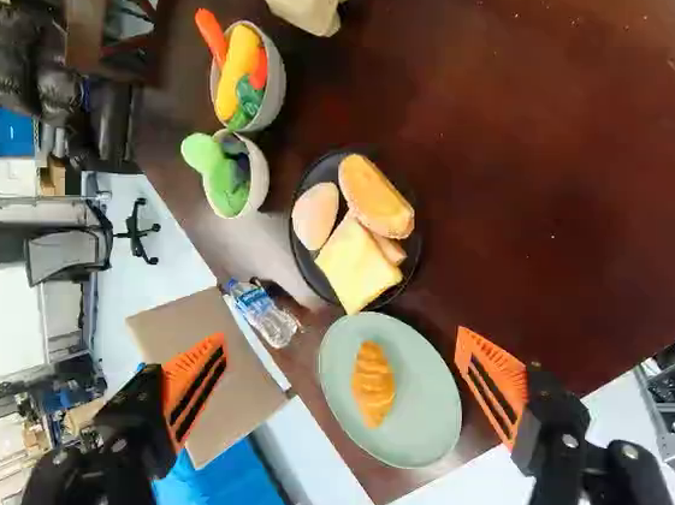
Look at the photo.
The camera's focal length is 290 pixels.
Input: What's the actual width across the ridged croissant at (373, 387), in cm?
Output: about 6.9 cm
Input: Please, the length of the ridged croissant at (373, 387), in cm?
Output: about 13.5 cm
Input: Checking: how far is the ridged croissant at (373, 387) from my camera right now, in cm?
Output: about 44.6 cm
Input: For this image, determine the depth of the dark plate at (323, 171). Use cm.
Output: about 48.4 cm
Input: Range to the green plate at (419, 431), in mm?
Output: about 445 mm
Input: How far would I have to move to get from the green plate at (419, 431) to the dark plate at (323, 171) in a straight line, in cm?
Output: about 44.4 cm
